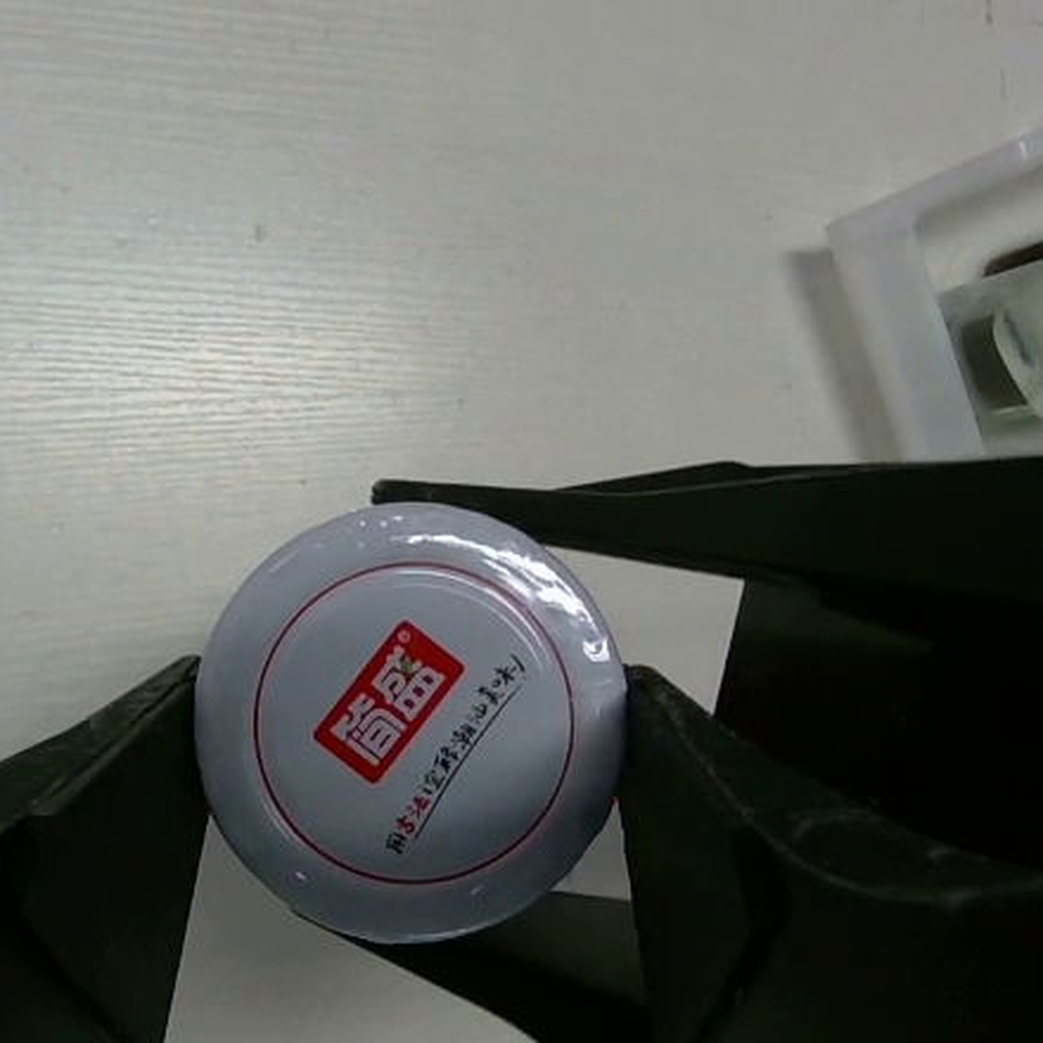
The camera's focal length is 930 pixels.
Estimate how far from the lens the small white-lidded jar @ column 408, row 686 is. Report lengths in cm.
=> 12.5
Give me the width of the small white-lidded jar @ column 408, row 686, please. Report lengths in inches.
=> 2.3
